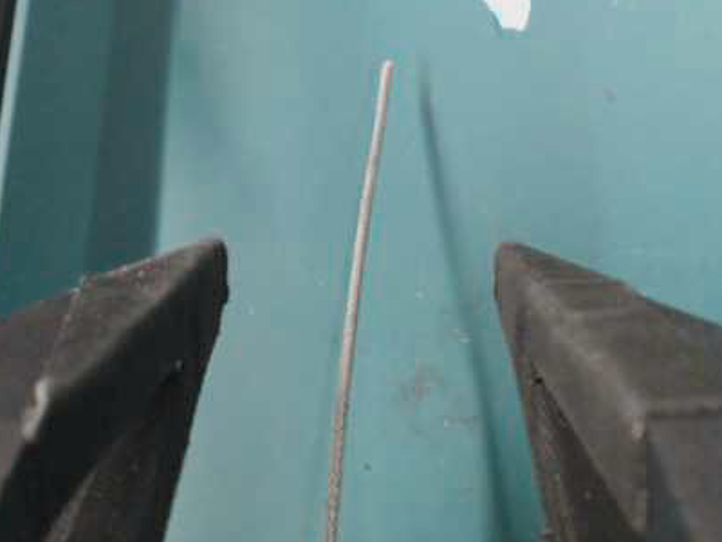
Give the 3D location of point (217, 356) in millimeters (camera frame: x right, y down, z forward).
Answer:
(-28, 17, 229)

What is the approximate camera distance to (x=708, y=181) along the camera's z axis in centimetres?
23.2

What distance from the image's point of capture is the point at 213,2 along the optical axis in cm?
25.6

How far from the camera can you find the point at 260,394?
226 mm

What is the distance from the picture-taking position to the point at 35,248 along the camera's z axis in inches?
9.44

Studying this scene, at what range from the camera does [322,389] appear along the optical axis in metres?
0.225

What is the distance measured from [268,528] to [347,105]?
0.287ft

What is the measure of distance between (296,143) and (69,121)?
49 millimetres

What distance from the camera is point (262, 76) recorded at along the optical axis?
249 mm

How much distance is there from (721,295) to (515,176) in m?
0.046

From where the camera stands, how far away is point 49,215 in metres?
0.242

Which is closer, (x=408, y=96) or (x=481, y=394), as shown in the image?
(x=481, y=394)

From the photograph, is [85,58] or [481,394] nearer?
[481,394]

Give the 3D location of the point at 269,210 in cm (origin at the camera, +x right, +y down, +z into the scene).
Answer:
(-1.9, -1.2, 23.8)

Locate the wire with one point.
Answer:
(358,270)

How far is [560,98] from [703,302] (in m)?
0.051

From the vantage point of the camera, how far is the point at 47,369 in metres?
0.093

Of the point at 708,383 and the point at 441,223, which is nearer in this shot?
the point at 708,383
